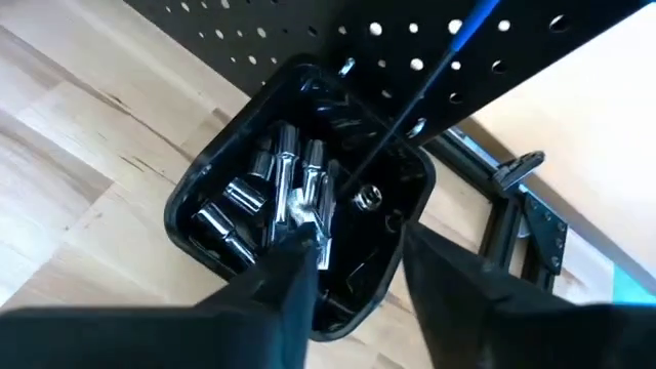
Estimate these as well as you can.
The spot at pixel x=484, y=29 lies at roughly 13 centimetres from the camera.
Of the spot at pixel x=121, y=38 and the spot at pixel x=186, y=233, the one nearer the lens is the spot at pixel x=186, y=233.
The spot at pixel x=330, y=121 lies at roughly 19 centimetres from the camera.
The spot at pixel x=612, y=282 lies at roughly 38 centimetres from the camera.
